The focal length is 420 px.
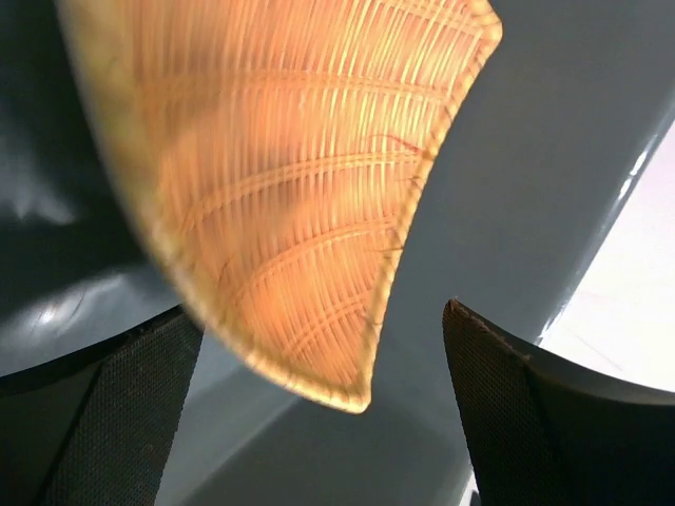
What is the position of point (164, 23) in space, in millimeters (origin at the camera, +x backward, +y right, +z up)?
(-96, -41, 55)

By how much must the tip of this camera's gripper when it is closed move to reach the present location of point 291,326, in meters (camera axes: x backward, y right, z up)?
(-0.032, -0.014, -0.014)

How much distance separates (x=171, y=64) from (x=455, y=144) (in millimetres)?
192

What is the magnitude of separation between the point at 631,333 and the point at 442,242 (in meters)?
0.438

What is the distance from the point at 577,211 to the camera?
0.237 metres

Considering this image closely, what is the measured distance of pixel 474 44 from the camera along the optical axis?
21.4 cm

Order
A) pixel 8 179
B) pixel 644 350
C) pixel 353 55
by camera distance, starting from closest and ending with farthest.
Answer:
pixel 8 179
pixel 353 55
pixel 644 350

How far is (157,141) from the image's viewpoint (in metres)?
0.105

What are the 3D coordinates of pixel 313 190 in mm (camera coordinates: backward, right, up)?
(-186, -11, 30)

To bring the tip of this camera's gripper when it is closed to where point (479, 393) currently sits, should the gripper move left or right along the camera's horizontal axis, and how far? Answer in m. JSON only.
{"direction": "right", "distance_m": 0.043}

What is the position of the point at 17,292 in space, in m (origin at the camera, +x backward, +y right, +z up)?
(-0.121, -0.095, -0.011)

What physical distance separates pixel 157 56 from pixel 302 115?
72mm

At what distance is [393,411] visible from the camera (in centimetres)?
29.9

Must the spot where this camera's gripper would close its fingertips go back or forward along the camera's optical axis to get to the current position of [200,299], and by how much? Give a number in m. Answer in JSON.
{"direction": "back", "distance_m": 0.026}

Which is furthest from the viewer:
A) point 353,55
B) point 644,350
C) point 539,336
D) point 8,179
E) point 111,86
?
point 644,350

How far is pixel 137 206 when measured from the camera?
0.100 meters

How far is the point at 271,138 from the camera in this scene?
15.4cm

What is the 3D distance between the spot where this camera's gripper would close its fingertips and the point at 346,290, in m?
0.064

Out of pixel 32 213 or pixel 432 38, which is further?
pixel 432 38

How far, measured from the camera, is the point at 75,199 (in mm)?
124

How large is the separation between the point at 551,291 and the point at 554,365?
0.199m

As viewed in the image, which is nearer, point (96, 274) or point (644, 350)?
point (96, 274)

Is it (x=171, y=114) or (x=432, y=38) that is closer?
(x=171, y=114)

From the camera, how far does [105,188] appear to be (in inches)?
5.12

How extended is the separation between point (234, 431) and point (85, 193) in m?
0.184

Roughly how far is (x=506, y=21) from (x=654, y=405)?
0.223 meters

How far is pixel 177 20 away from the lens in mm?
100
